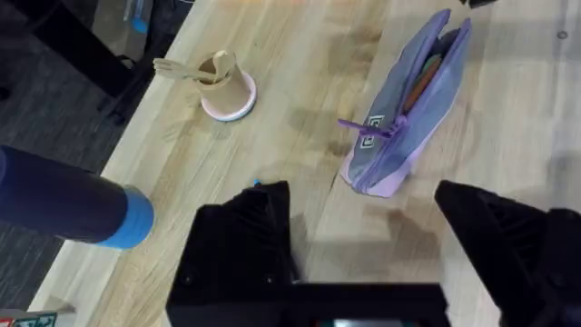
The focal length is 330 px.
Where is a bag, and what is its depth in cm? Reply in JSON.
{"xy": [414, 99], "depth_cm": 33.7}
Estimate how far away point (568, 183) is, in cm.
37.1
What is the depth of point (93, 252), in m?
0.432
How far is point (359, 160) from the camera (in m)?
0.363
